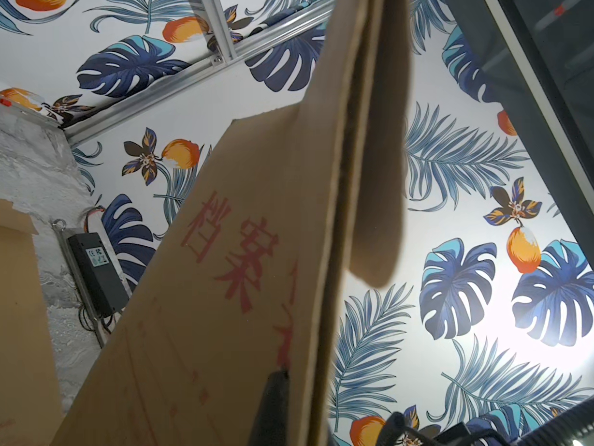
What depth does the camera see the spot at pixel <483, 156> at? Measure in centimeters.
about 76.5 centimeters

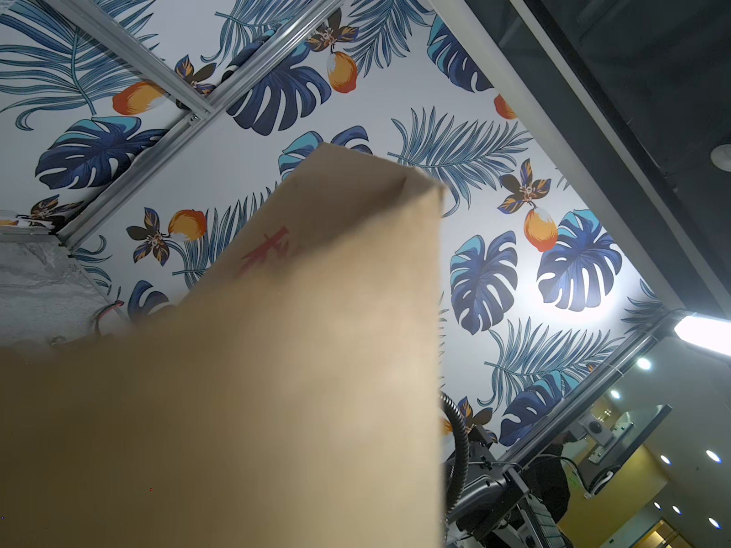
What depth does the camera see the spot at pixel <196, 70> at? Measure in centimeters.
about 60.7 centimeters

